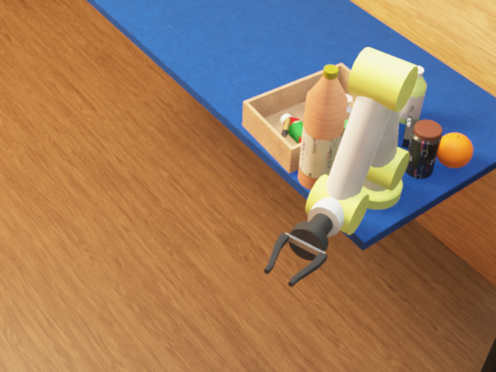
**Question:** Which is the closer of the two, the surface at <420, 235> or the bottle @ <322, 127>?
**Answer:** The bottle @ <322, 127>

**Question:** Say the depth of the jar @ <424, 149>. Give it in feet.
**Answer:** 5.8 feet

**Question:** How much farther from the camera is the surface at <212, 46> than the surface at <442, 146> in feet?
**Answer:** 1.2 feet

**Question:** Estimate the distance between the camera and the surface at <338, 239>. Give it in feet.
**Answer:** 8.4 feet

**Question:** For the surface at <328, 159> and the surface at <370, 63>, how much farther from the camera is the first in feet?
**Answer:** 0.9 feet

**Question:** Could you estimate how far the surface at <220, 114> is from the camera in feet?
**Answer:** 6.5 feet

**Question:** how far is the surface at <212, 46> from the bottle @ <322, 127> in real life
Give it in feet.
**Answer:** 2.1 feet

